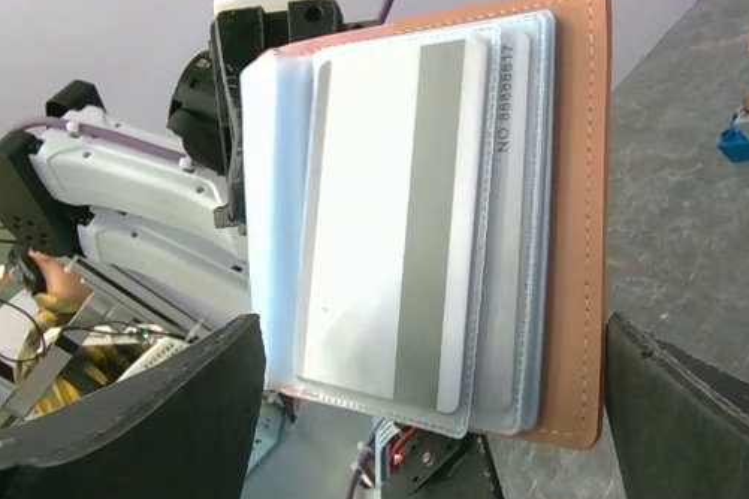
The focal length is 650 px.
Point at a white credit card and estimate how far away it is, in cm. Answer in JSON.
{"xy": [509, 100], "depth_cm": 14.0}
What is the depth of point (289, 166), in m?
0.176
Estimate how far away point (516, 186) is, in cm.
13.9
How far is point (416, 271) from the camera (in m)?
0.149
